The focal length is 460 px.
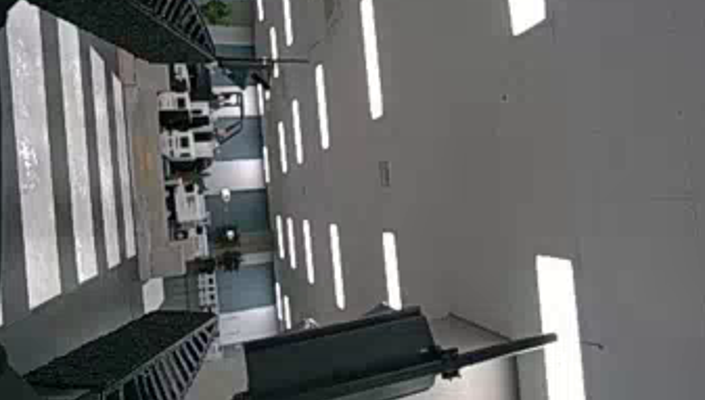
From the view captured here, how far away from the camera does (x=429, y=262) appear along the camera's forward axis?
3736mm

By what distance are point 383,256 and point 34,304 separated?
2964 mm

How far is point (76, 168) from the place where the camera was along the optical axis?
3903mm

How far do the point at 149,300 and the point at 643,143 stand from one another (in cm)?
670.1

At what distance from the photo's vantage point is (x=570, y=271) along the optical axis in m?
2.136

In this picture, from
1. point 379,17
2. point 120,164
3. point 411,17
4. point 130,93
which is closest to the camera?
point 411,17

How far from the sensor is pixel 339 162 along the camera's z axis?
625.5 cm

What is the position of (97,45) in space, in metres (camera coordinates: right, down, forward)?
(-2.698, -1.647, 4.911)

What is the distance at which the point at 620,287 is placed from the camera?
1850 mm

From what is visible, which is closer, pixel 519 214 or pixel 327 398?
pixel 327 398

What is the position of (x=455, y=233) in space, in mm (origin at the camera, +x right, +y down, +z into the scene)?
(743, 241, 3258)

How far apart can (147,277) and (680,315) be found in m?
6.156

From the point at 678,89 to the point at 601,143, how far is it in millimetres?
408

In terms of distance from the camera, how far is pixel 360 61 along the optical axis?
4.989m

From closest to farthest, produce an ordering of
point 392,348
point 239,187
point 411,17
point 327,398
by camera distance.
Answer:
point 327,398, point 392,348, point 411,17, point 239,187

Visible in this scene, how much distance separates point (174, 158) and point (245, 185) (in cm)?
467.0

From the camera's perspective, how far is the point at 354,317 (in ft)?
20.247

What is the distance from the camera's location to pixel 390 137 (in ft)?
14.255

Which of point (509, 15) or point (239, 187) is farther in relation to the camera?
point (239, 187)

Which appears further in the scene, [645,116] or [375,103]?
[375,103]

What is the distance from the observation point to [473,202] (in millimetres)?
2974

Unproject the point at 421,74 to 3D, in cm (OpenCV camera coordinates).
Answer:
(55.3, -100.3, 356.6)

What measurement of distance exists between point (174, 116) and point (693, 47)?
884.5cm
